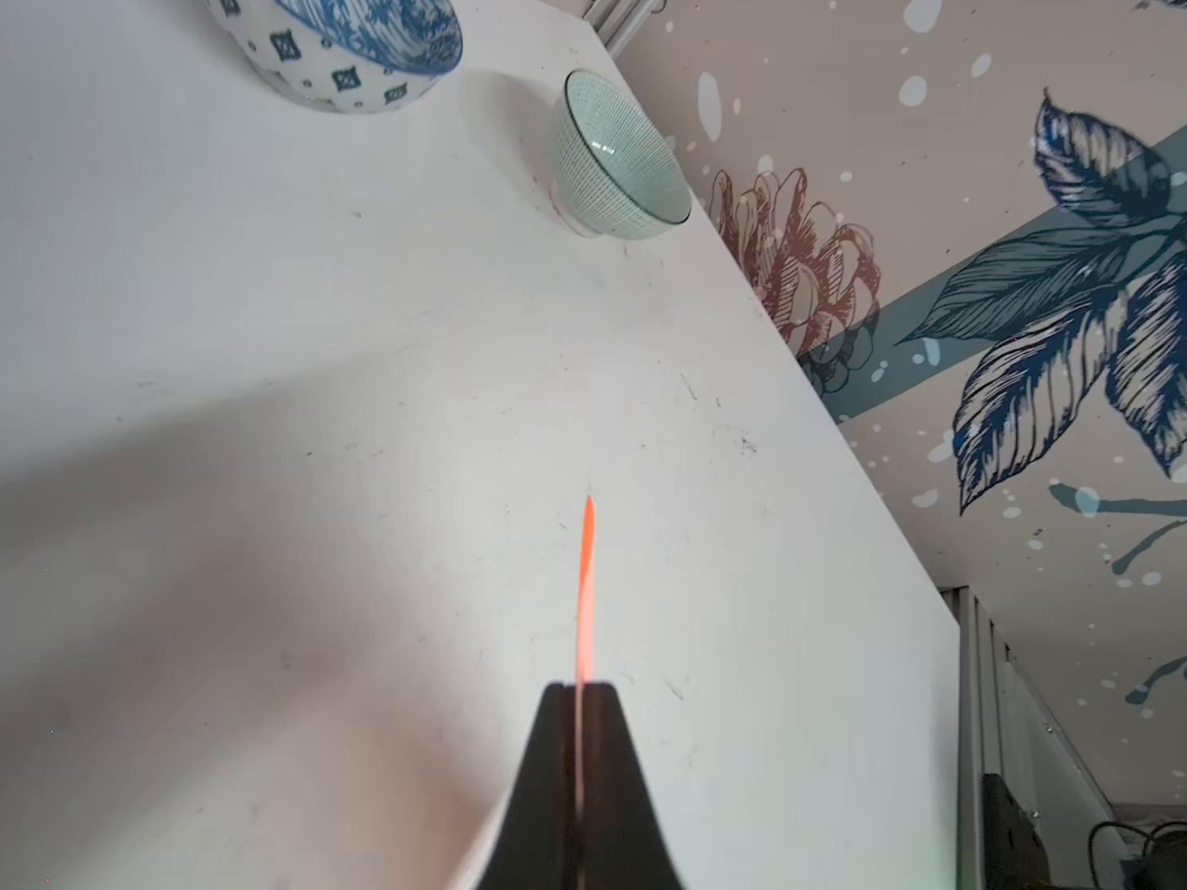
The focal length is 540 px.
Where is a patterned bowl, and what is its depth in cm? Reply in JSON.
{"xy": [336, 12], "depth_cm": 27.7}
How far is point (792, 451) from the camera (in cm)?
45.0
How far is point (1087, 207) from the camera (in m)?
0.458
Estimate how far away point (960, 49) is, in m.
0.472
